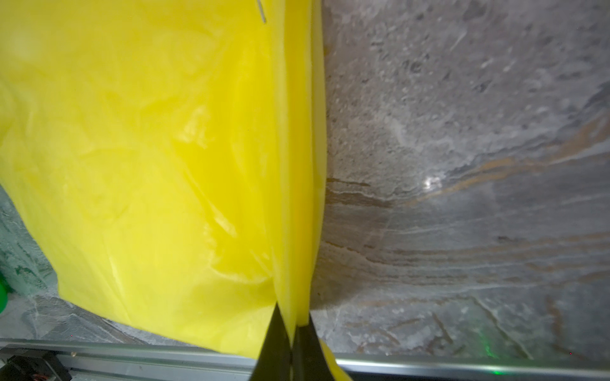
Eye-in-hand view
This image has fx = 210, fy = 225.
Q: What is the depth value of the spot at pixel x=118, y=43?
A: 3.1 in
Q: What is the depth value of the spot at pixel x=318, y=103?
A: 3.4 in
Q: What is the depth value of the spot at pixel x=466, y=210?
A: 3.4 in
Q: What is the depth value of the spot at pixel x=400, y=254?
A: 4.0 in
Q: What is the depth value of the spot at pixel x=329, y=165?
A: 3.8 in
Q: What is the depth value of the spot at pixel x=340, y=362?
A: 5.4 in
